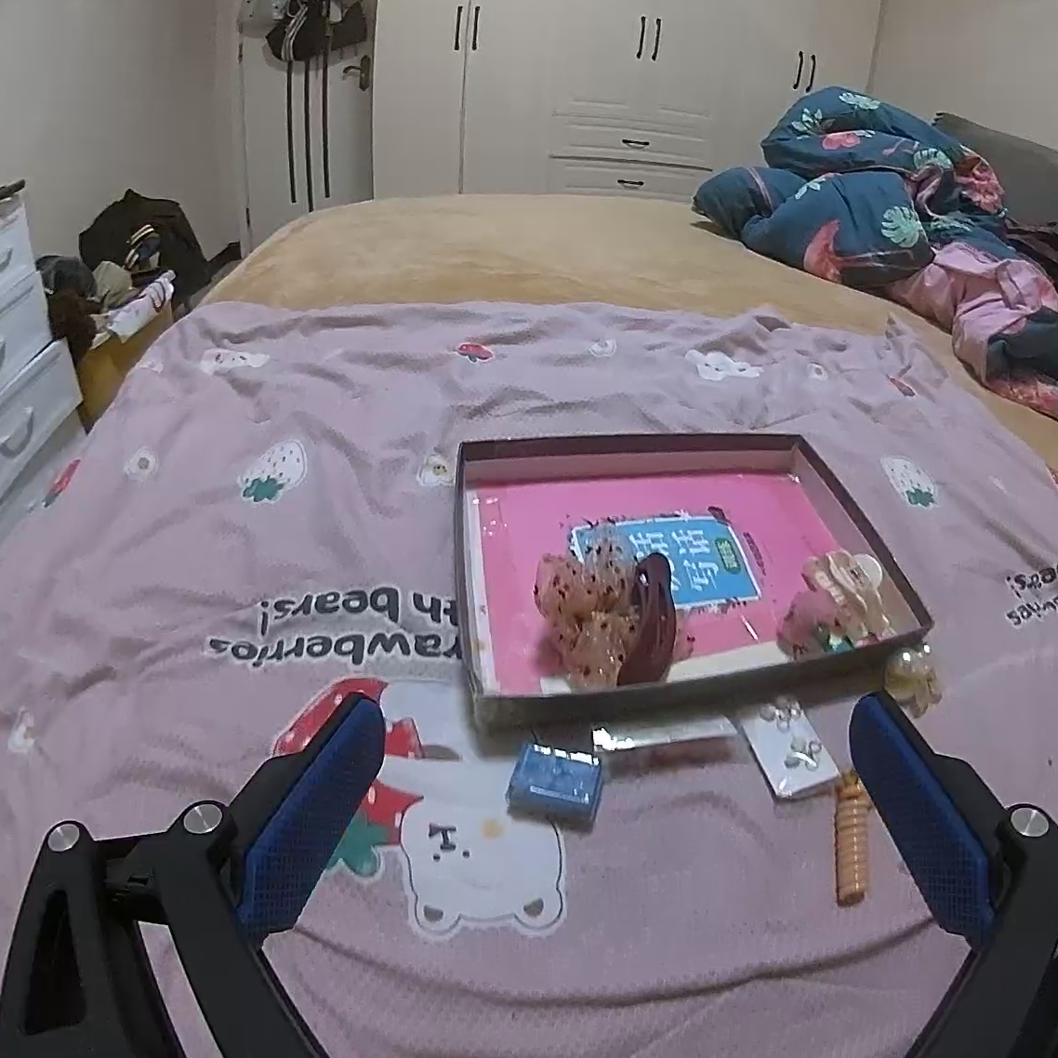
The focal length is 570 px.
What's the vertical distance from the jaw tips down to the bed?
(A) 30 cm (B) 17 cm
B
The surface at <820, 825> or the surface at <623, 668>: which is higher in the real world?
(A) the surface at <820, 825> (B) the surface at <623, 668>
B
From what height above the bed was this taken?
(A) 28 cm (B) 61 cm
A
